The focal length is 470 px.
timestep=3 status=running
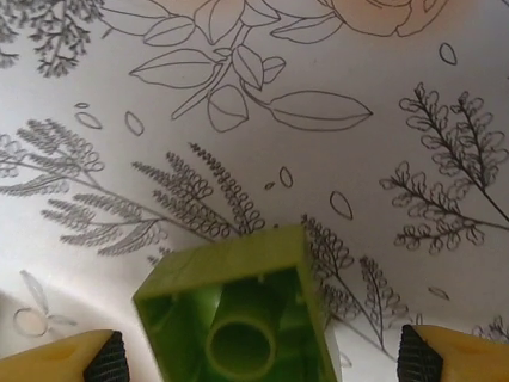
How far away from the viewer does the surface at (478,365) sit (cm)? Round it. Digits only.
7
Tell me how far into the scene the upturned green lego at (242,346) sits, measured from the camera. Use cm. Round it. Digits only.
9
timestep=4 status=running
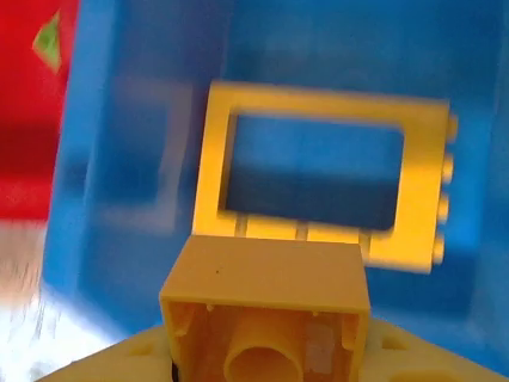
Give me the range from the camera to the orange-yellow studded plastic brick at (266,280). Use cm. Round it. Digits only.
7
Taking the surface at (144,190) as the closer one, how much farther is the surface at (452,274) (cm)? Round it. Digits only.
6
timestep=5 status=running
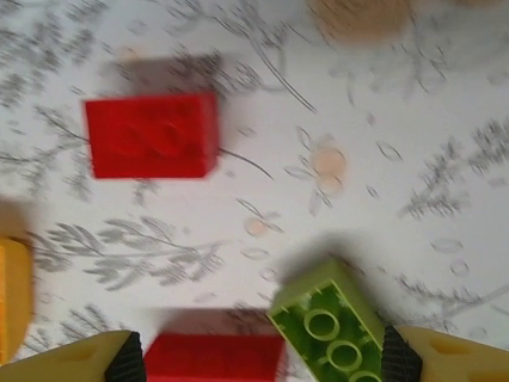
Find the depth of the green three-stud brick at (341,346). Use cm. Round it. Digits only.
19
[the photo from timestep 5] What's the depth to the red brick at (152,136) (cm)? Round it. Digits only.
18
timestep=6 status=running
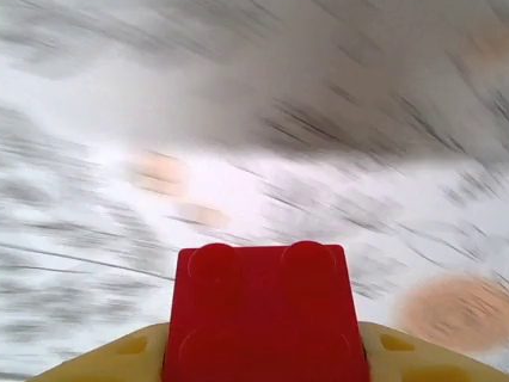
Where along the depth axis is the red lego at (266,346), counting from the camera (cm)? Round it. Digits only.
7
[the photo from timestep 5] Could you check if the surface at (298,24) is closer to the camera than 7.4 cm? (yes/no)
no
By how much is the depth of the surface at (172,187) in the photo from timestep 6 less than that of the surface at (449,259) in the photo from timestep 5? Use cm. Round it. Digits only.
6
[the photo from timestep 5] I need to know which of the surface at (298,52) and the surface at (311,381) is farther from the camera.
surface at (311,381)
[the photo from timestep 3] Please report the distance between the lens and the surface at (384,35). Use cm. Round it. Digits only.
9
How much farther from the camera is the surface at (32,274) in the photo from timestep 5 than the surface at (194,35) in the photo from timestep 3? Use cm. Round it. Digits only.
14
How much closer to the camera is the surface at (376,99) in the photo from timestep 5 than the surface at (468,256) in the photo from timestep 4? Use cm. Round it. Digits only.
3
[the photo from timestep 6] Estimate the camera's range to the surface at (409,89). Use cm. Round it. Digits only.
11
